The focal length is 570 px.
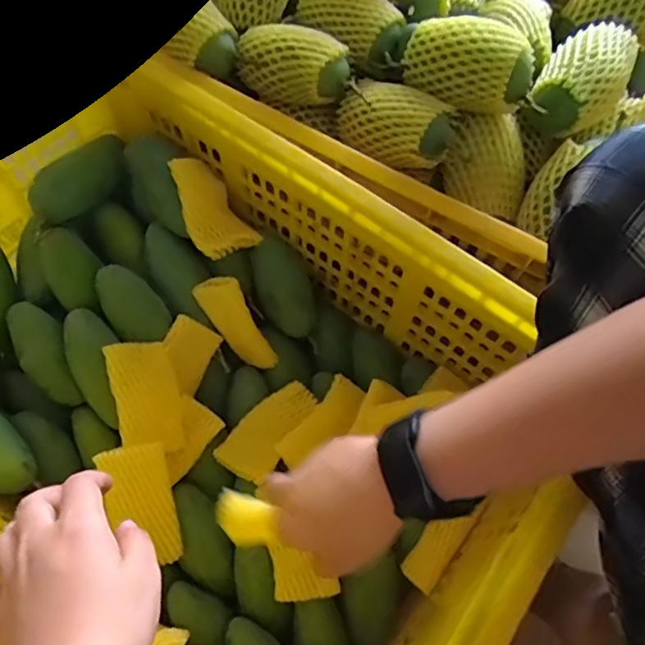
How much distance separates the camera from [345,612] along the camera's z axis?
1.788 feet

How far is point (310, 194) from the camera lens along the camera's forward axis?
19.87 inches

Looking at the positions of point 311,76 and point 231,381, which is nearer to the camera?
point 311,76

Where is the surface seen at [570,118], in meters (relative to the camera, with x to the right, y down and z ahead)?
(0.217, -0.178, 0.493)

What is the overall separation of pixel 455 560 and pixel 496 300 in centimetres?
25.7

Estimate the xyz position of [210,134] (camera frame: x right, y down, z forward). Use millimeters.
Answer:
(-105, -177, 532)

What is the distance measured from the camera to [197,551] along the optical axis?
1.772 ft

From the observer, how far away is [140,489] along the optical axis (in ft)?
1.693

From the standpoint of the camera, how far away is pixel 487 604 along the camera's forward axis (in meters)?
0.375

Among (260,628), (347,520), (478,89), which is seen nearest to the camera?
(347,520)

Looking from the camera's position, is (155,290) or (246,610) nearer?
(246,610)

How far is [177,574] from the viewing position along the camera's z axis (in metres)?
0.551

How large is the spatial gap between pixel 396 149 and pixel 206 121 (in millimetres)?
176

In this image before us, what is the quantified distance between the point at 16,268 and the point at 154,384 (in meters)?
0.200

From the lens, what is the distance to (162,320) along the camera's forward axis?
590 millimetres

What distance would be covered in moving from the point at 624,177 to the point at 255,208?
0.380m

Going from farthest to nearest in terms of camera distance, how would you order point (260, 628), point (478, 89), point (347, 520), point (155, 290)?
point (155, 290), point (260, 628), point (478, 89), point (347, 520)

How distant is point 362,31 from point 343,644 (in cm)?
57.9

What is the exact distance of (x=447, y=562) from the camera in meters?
0.537

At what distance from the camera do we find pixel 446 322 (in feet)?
1.738

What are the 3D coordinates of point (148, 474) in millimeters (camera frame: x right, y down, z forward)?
(-160, 139, 518)

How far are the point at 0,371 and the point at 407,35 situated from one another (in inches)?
21.69
